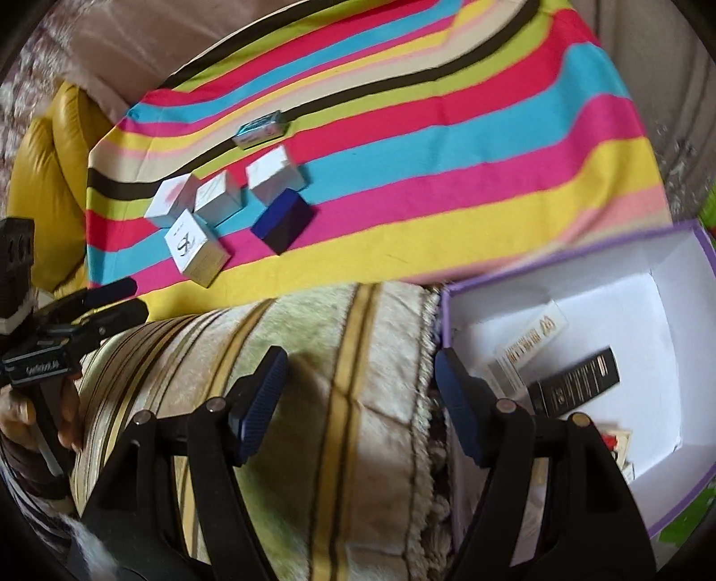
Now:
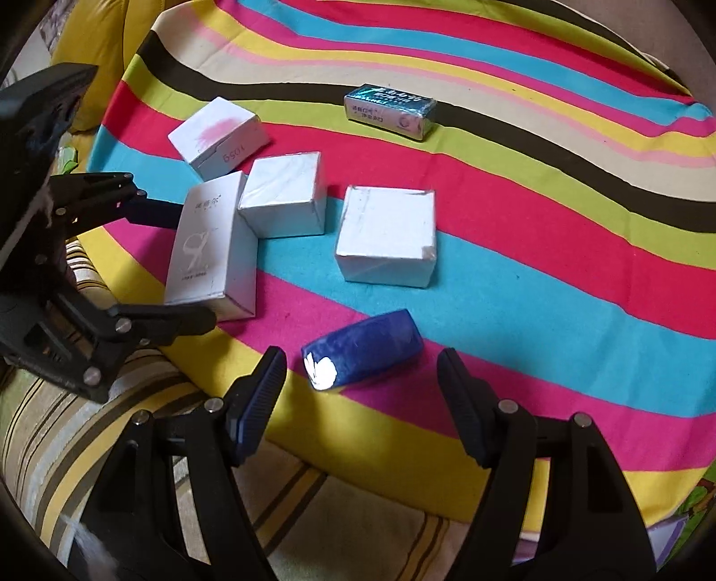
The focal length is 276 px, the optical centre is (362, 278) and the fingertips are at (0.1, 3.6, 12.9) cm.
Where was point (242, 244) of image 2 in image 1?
[205, 228]
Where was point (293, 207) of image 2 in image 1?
[220, 199]
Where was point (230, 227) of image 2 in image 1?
[195, 223]
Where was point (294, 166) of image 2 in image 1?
[215, 181]
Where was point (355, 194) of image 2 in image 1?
[247, 170]
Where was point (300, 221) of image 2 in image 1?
[228, 207]
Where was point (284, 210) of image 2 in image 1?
[217, 204]
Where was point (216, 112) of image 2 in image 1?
[167, 186]
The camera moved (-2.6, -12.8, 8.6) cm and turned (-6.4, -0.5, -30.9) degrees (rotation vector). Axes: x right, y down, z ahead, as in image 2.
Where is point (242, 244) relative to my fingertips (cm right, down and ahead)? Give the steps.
Same point in image 1: (205, 228)
Lens distortion: too large to triangulate
Estimated depth ~ 13.9 cm
Right of the camera ~ -6.5 cm
Down from the camera ~ -1.9 cm
Offset = (right, down, depth) - fingertips = (-6.5, -1.9, 13.9) - (0.1, 3.6, 12.9) = (-6.6, -5.5, 1.0) cm
Between the fingers? no
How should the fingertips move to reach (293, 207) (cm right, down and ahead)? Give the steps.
Same point in image 1: (220, 199)
Lens distortion: too large to triangulate
Estimated depth ~ 13.6 cm
Right of the camera ~ -3.6 cm
Down from the camera ~ -3.7 cm
Offset = (right, down, depth) - fingertips = (-3.6, -3.7, 13.6) - (0.1, 3.6, 12.9) = (-3.7, -7.3, 0.7) cm
Between the fingers? no
